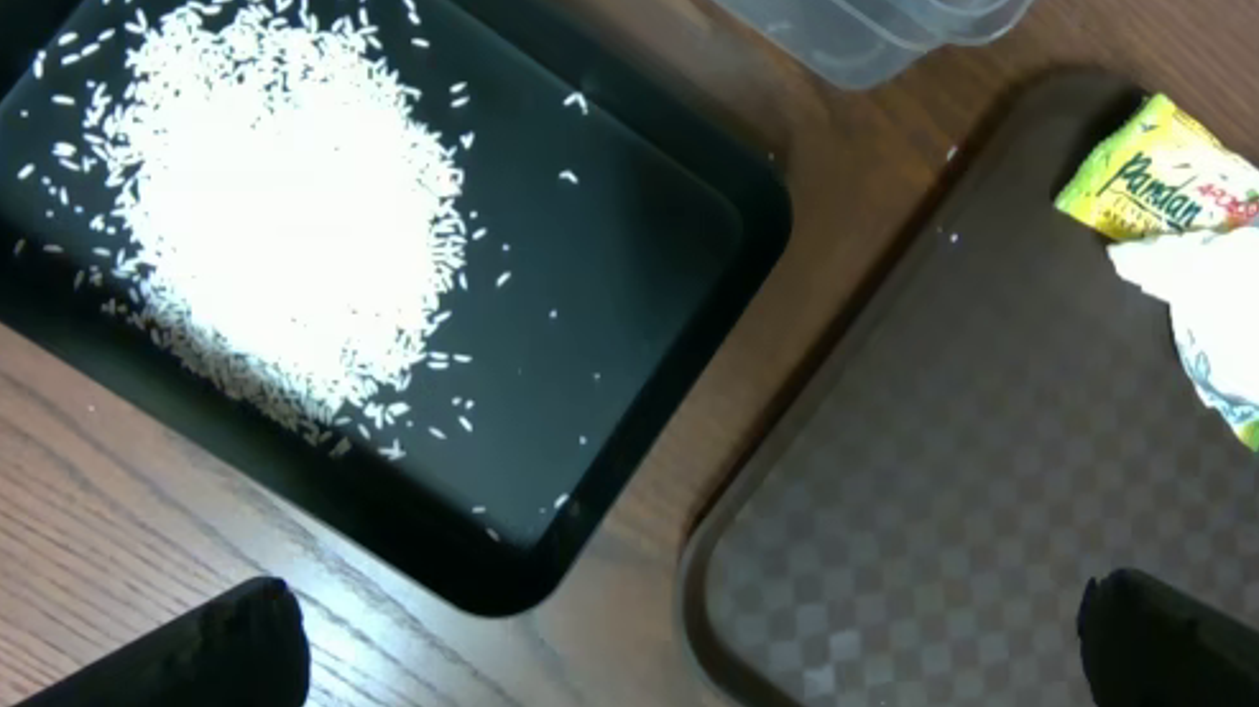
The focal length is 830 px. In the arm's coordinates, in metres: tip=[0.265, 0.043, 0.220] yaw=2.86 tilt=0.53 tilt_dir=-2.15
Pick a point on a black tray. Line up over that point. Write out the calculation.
Black tray: at (634, 251)
Spot straight below the gripper: (586, 439)
Gap right in the picture ≈ 0.017 m
Gap up in the picture ≈ 0.073 m
Picture right, in the arm's axes = (cos(yaw), sin(yaw)) = (cos(2.86), sin(2.86)) = (-0.961, 0.278)
Picture up, in the arm's axes = (-sin(yaw), cos(yaw)) = (-0.278, -0.961)
Move = gap right × picture right + gap up × picture up = 0.017 × (-0.961, 0.278) + 0.073 × (-0.278, -0.961) = (-0.037, -0.065) m
Goal = tip + move = (0.265, 0.043) + (-0.037, -0.065) = (0.228, -0.022) m
Length of the move = √((-0.037)² + (-0.065)²) = 0.075 m
Lined up before moving (within 0.02 m)? 0.075 ≥ 0.02, so no
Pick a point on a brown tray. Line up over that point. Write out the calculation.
Brown tray: at (997, 460)
Spot straight below the gripper: (586, 439)
Gap right in the picture ≈ 0.167 m
Gap up in the picture ≈ -0.009 m
Picture right, in the arm's axes = (cos(yaw), sin(yaw)) = (cos(2.86), sin(2.86)) = (-0.961, 0.278)
Picture up, in the arm's axes = (-sin(yaw), cos(yaw)) = (-0.278, -0.961)
Move = gap right × picture right + gap up × picture up = 0.167 × (-0.961, 0.278) + (-0.009) × (-0.278, -0.961) = (-0.158, 0.055) m
Goal = tip + move = (0.265, 0.043) + (-0.158, 0.055) = (0.107, 0.098) m
Length of the move = √((-0.158)² + 0.055²) = 0.167 m
Lined up before moving (within 0.02 m)? 0.167 ≥ 0.02, so no
